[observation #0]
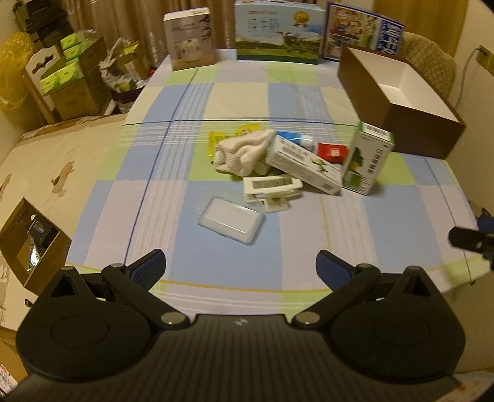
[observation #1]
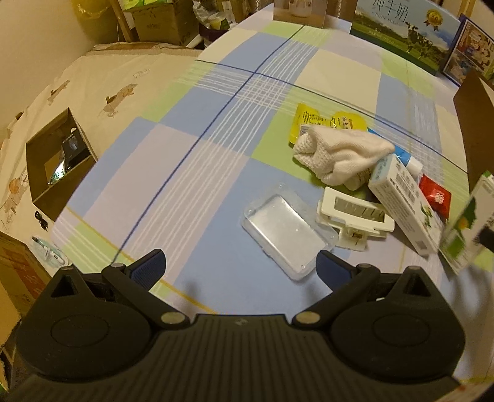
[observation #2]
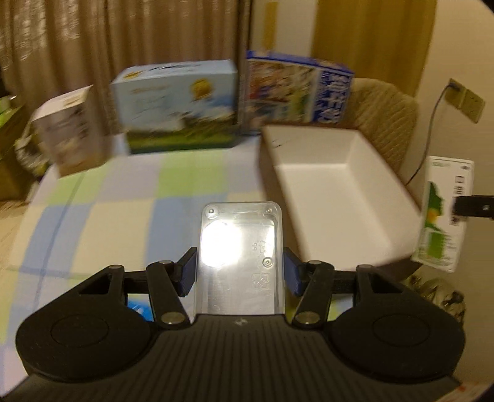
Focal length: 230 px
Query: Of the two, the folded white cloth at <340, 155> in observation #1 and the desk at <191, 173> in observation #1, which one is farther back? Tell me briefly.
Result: Probably the desk.
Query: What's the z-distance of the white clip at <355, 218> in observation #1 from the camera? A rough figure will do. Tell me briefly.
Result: Estimated at 21 centimetres.
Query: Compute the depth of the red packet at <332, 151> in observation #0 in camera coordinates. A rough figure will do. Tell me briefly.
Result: Somewhere near 39 centimetres.
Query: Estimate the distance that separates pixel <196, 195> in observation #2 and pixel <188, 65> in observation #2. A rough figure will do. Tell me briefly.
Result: About 31 centimetres apart.
